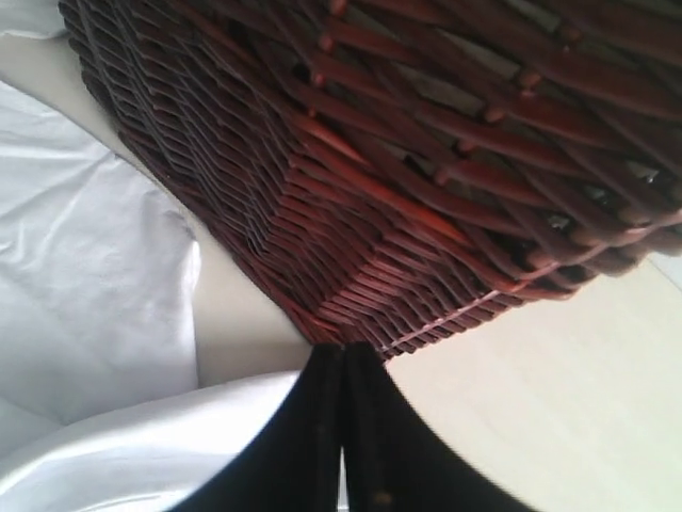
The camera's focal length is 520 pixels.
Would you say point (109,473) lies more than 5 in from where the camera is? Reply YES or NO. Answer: YES.
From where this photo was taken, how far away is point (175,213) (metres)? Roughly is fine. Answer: Roughly 0.34 m.
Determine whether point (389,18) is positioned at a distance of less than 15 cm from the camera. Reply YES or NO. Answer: YES.
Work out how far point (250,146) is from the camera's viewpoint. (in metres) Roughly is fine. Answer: Roughly 0.20 m.
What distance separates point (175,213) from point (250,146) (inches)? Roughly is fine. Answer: Roughly 6 in.
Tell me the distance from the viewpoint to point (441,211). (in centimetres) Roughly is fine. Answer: Roughly 15 cm.
